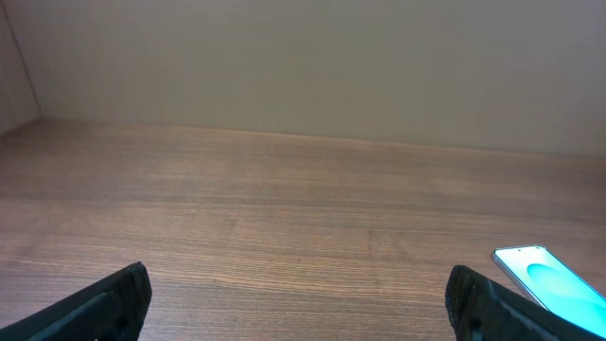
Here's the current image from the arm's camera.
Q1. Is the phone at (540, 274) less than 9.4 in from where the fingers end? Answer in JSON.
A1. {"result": false}

